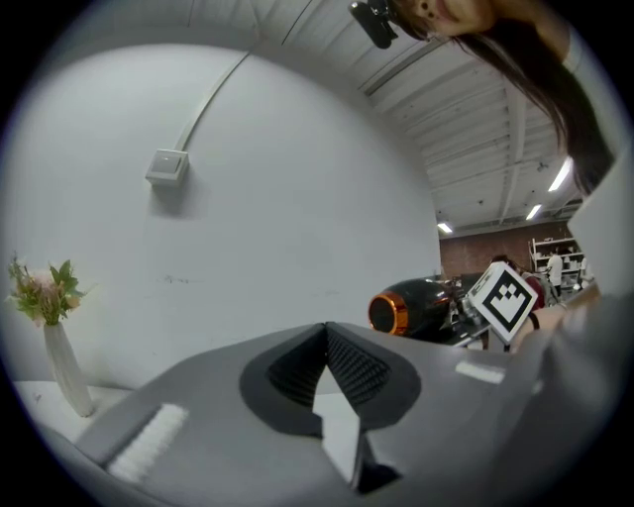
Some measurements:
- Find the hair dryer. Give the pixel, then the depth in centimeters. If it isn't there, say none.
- (414, 309), 14.1 cm
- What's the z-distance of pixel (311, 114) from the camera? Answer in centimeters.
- Approx. 53.0 cm.
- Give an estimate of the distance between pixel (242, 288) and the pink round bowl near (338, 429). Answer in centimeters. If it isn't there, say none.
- none
